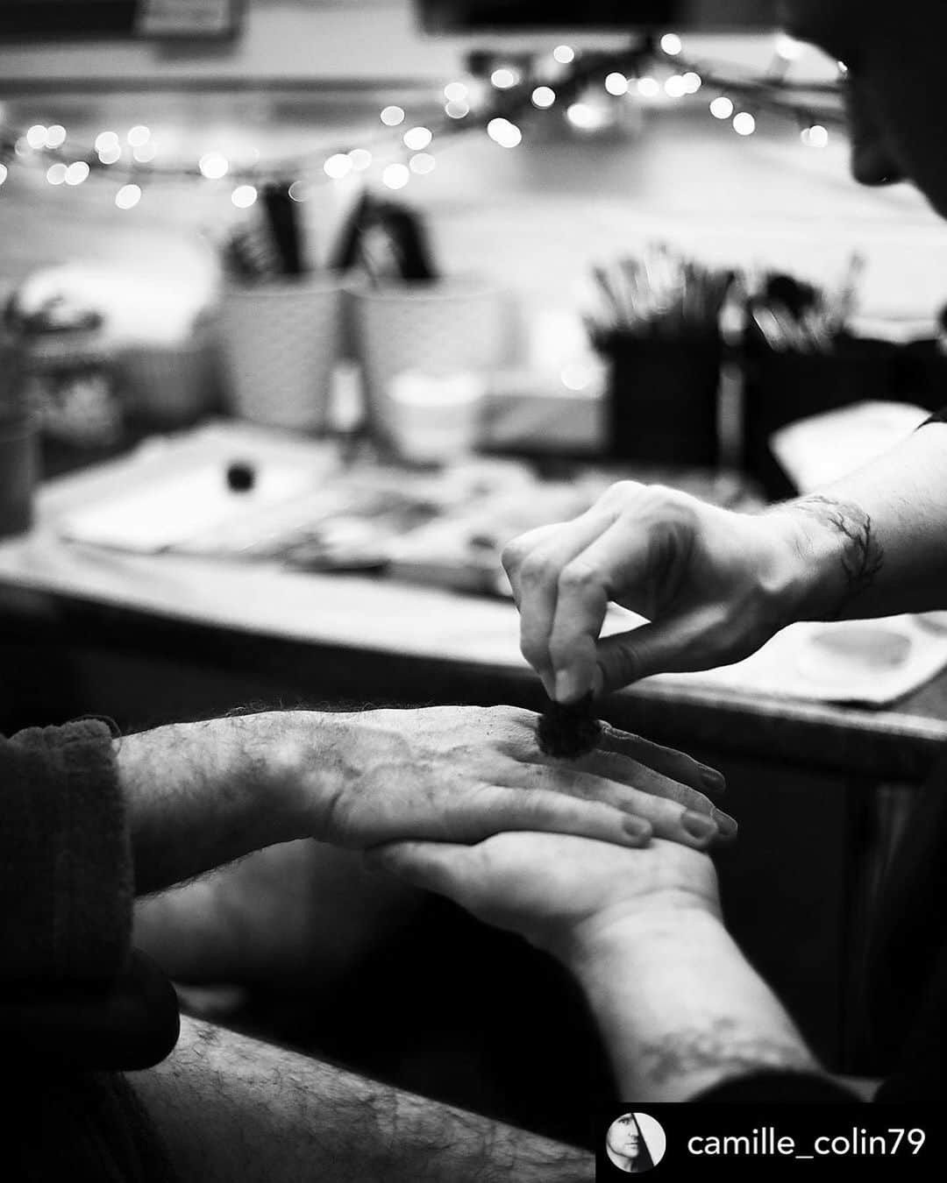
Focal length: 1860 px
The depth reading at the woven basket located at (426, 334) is 139cm.
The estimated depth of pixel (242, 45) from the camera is 148cm.
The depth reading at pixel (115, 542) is 119cm.
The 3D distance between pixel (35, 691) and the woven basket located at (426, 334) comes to 39cm.
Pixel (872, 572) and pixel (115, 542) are 52cm apart.
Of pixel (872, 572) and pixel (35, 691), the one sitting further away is pixel (35, 691).
